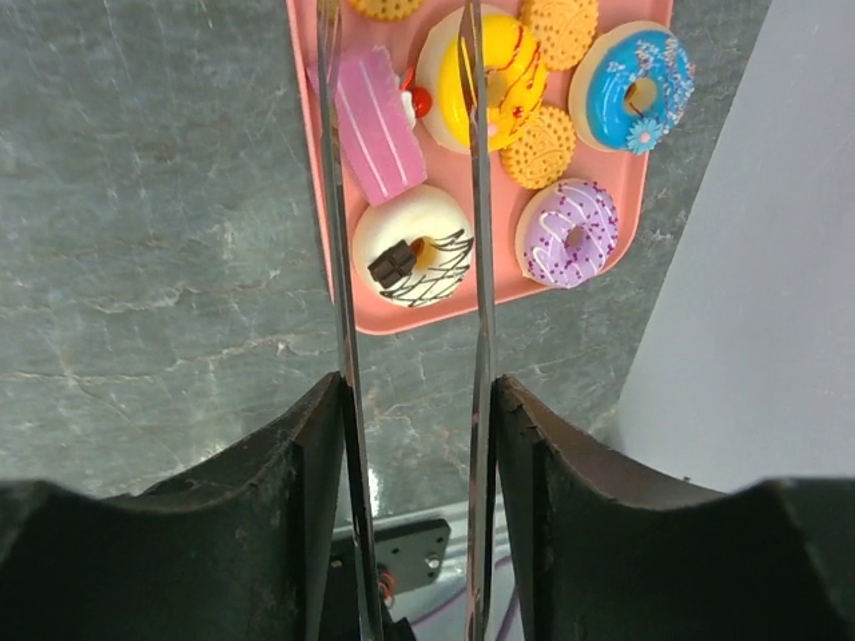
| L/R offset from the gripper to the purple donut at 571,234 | Right by 0.098 m |
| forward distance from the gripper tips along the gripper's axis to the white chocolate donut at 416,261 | 0.115 m |
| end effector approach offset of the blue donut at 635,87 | 0.209 m |
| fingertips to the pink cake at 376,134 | 0.141 m |
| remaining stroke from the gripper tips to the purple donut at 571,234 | 0.173 m |
